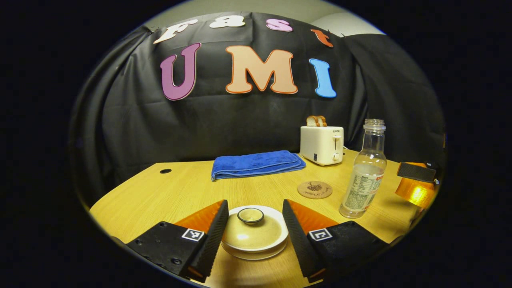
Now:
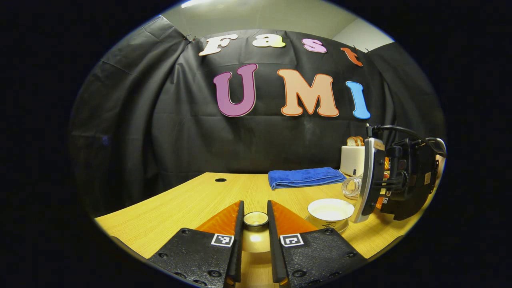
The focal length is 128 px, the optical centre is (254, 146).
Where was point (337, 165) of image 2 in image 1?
[296, 148]
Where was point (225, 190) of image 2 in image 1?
[164, 183]
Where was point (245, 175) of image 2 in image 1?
[192, 163]
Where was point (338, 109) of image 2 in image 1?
[297, 85]
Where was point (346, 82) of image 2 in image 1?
[309, 59]
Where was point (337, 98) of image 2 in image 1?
[297, 75]
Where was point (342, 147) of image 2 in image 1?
[301, 127]
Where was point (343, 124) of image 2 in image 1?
[303, 102]
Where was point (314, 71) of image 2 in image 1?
[272, 47]
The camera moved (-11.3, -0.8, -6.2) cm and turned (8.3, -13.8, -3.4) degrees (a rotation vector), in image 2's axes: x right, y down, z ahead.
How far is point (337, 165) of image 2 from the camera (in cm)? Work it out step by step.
Same point in image 1: (296, 148)
Lens distortion: too large to triangulate
Estimated depth ≈ 60.5 cm
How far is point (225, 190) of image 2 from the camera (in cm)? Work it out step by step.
Same point in image 1: (164, 183)
Lens distortion: too large to triangulate
Estimated depth ≈ 42.5 cm
